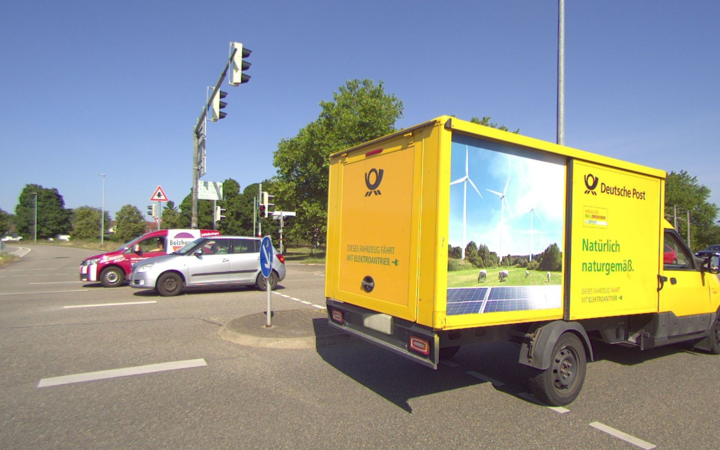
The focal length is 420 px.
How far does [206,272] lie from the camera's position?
10705 mm

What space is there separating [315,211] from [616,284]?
3.24 m

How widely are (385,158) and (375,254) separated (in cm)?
62

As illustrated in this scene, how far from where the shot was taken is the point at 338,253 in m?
2.59

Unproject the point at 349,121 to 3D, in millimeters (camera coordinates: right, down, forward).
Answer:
(-66, -609, 2596)

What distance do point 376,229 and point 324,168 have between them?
1.67 feet

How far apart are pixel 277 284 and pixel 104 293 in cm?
868

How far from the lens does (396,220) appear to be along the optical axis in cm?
286

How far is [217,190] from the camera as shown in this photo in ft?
61.2

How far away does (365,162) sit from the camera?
2713 mm

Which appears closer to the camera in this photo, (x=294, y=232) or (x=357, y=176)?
(x=357, y=176)

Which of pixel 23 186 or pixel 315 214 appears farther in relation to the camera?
pixel 23 186

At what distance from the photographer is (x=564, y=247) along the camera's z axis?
3795 mm

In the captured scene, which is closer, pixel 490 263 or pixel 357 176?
pixel 357 176

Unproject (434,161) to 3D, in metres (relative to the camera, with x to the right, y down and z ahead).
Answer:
(0.53, -0.44, 3.03)

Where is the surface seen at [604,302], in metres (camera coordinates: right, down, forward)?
(2.36, 0.72, 4.08)

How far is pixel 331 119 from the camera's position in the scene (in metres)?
2.70

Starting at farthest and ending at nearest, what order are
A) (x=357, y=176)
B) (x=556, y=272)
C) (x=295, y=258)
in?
(x=556, y=272) > (x=295, y=258) > (x=357, y=176)

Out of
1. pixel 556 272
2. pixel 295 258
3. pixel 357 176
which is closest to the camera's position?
pixel 357 176

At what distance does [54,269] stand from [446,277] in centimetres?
2046

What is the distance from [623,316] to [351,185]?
3.43 meters

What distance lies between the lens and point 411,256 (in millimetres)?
2923

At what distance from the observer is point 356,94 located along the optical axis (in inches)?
103
